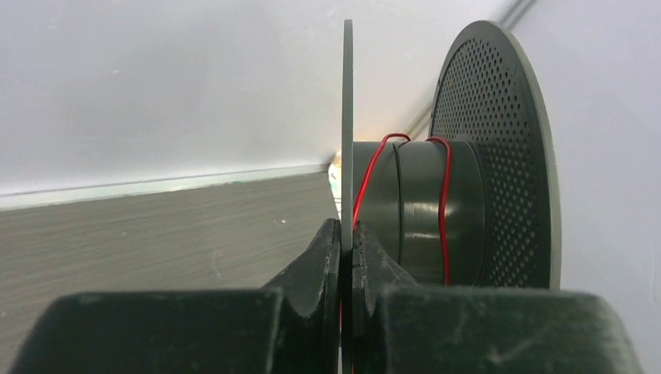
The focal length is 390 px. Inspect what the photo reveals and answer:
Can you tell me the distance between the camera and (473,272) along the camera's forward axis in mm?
172

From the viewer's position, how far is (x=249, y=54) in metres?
0.605

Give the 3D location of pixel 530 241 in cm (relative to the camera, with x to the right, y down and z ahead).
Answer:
(6.7, 1.8, 12.7)

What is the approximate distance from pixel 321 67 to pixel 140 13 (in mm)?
307

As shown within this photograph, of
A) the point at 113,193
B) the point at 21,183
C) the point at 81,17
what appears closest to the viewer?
the point at 81,17

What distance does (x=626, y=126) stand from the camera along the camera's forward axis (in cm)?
67.9

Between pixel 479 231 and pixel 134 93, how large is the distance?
549 millimetres

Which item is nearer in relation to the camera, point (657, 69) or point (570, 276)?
point (657, 69)

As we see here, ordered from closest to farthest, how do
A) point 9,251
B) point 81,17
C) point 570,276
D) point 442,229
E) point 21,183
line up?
point 442,229
point 81,17
point 9,251
point 21,183
point 570,276

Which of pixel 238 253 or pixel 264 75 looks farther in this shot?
pixel 238 253

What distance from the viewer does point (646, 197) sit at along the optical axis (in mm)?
666

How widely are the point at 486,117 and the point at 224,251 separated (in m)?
0.610

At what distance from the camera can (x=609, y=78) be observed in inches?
27.18

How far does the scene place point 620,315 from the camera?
2.355 feet

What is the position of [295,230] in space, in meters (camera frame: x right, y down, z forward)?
(-0.070, 0.089, 0.804)

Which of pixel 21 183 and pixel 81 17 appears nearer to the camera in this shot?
pixel 81 17

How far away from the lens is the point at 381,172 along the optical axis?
0.591ft

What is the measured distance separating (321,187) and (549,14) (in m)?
0.605

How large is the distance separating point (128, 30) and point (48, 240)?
33.1 centimetres

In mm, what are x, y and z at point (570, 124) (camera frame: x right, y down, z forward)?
(482, -126, 752)

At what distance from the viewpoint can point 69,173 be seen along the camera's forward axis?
63.4 centimetres

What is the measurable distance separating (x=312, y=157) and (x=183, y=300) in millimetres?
912

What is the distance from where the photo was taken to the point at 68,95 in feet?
1.719
